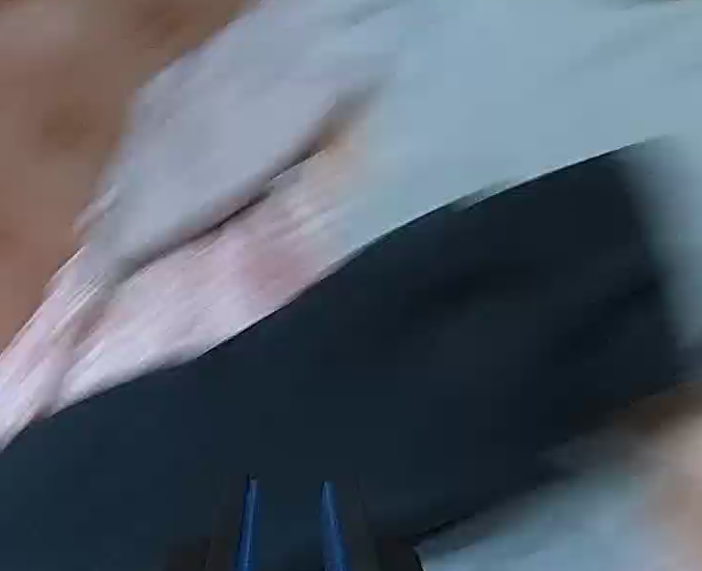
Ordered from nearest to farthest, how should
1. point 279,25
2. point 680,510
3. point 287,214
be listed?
point 680,510, point 287,214, point 279,25

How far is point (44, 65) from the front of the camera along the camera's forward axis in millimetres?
454

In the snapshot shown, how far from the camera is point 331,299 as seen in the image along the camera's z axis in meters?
0.196

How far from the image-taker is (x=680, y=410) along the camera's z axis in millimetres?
142

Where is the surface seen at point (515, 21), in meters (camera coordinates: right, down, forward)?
(0.074, -0.116, 0.239)

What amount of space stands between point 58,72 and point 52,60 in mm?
13

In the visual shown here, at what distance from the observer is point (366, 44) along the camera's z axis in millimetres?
302

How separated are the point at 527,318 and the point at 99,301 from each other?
285 mm

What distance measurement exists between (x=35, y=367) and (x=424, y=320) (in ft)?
0.968

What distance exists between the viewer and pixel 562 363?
6.00 inches

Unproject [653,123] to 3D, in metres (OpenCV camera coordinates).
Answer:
(0.098, -0.053, 0.170)

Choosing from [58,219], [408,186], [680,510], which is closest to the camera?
[680,510]

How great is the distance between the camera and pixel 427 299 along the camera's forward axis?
17.8 centimetres

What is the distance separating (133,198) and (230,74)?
0.380 feet

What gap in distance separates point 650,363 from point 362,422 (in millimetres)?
84

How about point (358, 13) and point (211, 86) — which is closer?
point (358, 13)

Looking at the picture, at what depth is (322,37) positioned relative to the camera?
338 millimetres

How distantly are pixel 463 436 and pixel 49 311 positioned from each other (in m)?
0.376

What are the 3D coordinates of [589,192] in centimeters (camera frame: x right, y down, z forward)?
(6.8, -2.7, 16.0)

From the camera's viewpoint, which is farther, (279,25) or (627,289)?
(279,25)

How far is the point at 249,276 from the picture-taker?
0.954 feet

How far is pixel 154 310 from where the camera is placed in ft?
1.037

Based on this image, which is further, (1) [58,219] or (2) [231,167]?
(1) [58,219]
